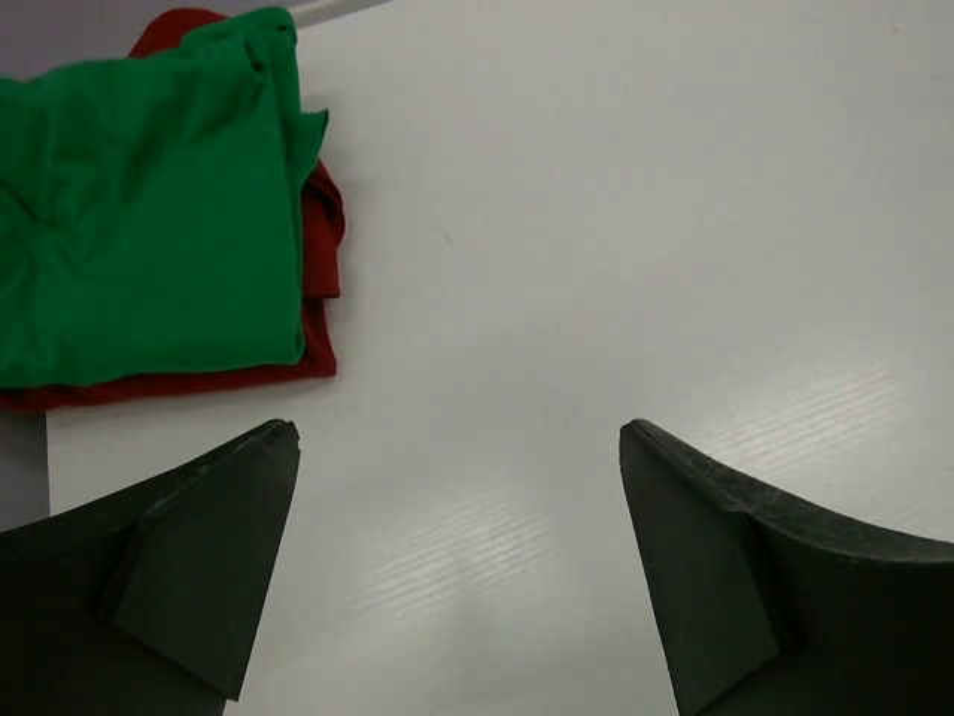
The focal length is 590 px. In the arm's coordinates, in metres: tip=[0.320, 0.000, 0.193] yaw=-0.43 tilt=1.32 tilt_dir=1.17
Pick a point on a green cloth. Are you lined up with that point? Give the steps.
Green cloth: pixel (154, 172)
Spot straight below the gripper: (506, 535)
Gap right in the image: about -0.187 m
Gap up in the image: about 0.186 m
Image right, in the arm's axes = (cos(yaw), sin(yaw)) = (cos(-0.43), sin(-0.43)) = (0.909, -0.417)
Image up, in the arm's axes = (-sin(yaw), cos(yaw)) = (0.417, 0.909)
Move = gap right * image right + gap up * image up = -0.187 * (0.909, -0.417) + 0.186 * (0.417, 0.909) = (-0.092, 0.247) m
Goal = tip + move = (0.320, 0.000) + (-0.092, 0.247) = (0.228, 0.247) m
Distance to move = sqrt((-0.092)^2 + 0.247^2) = 0.264 m
Lined up (within 0.02 m)? 0.264 >= 0.02, so no
